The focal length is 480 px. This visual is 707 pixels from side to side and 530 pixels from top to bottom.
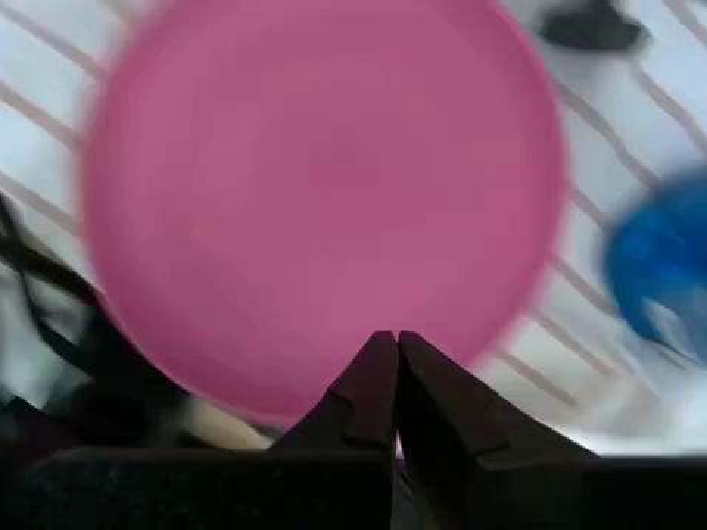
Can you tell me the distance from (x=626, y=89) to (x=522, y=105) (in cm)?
7.0

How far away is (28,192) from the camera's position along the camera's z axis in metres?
0.21

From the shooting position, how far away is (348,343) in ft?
0.81

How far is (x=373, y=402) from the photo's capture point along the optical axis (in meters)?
0.07

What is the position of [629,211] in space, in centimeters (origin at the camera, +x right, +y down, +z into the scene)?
(15.3, -3.0, 27.0)

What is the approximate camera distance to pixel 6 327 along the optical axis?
0.717 feet

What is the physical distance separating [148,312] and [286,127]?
0.11 m

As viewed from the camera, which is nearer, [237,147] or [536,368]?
[237,147]

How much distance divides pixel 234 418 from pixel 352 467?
0.23 metres

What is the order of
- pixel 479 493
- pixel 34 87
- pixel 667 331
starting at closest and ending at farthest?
pixel 479 493 < pixel 34 87 < pixel 667 331

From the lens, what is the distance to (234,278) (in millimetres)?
231

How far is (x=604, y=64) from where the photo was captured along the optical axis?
0.798 feet

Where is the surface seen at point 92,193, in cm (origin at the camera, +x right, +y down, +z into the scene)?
(-11.6, -3.1, 20.5)

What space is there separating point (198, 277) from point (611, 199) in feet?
0.74

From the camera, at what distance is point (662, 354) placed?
0.29 meters

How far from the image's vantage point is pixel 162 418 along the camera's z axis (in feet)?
0.63

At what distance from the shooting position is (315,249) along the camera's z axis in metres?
0.24

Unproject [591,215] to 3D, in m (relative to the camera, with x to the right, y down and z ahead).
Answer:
(0.131, -0.027, 0.268)

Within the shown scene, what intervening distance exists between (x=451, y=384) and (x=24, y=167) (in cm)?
22.0

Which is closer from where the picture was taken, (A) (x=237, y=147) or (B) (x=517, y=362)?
(A) (x=237, y=147)

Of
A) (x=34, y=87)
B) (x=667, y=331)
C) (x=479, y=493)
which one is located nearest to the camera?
(x=479, y=493)

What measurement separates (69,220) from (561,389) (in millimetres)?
291

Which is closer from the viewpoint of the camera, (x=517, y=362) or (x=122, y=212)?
(x=122, y=212)
